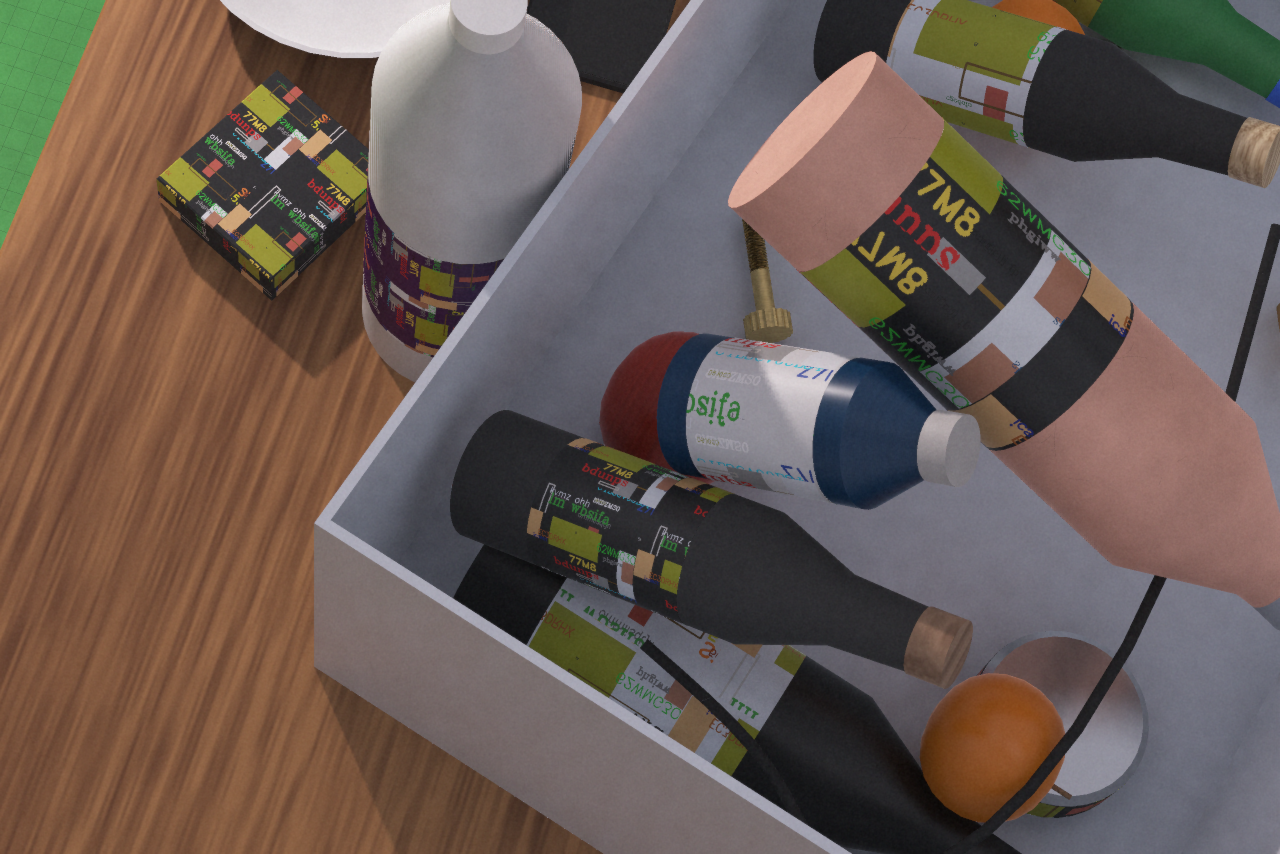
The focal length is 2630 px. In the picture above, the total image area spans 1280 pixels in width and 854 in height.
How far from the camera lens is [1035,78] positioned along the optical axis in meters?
1.264

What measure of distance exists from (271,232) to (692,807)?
386 mm

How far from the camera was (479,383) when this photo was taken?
118.3cm

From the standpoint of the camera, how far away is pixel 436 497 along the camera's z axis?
1.260 metres

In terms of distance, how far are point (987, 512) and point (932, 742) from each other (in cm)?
16.7

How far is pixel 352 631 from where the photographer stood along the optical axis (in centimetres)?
115.0

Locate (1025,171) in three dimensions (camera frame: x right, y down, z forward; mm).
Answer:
(202, -134, 1378)

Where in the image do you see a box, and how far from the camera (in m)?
[270, 184], 1.299 m

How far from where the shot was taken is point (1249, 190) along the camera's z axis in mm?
1389

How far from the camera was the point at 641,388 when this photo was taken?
4.050 feet

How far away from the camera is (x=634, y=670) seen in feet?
3.891

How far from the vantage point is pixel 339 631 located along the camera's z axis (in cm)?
116.3

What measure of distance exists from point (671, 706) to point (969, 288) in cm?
24.3

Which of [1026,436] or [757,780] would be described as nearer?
[1026,436]

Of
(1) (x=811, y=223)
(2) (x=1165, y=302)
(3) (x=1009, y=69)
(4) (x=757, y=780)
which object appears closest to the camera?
(1) (x=811, y=223)

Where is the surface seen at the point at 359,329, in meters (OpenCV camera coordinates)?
(-0.139, -0.048, 1.307)

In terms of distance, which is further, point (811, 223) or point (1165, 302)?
point (1165, 302)

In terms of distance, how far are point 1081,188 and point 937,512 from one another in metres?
0.200
